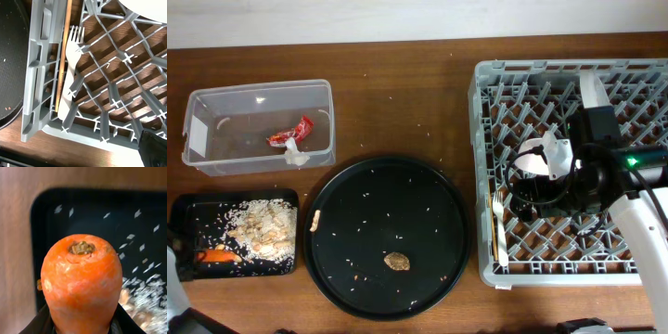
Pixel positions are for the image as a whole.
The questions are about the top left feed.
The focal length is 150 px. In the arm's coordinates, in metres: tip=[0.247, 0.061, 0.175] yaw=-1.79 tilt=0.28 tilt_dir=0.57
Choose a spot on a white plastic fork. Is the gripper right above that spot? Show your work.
White plastic fork: pixel (72, 65)
Where the gripper would land: (90, 78)
Error right in the image ≈ -0.027 m
Error up in the image ≈ 0.028 m
Image right, in the arm's axes = (cos(yaw), sin(yaw)) = (cos(-1.79), sin(-1.79)) = (-0.217, -0.976)
Image up, in the arm's axes = (-sin(yaw), cos(yaw)) = (0.976, -0.217)
Move = error right * image right + error up * image up = -0.027 * (-0.217, -0.976) + 0.028 * (0.976, -0.217) = (0.033, 0.020) m
New position = tip + move = (0.247, 0.061) + (0.033, 0.020) = (0.280, 0.081) m
Distance to move = sqrt(0.033^2 + 0.020^2) = 0.039 m
Lined up (within 0.02 m)? 0.039 >= 0.02, so no
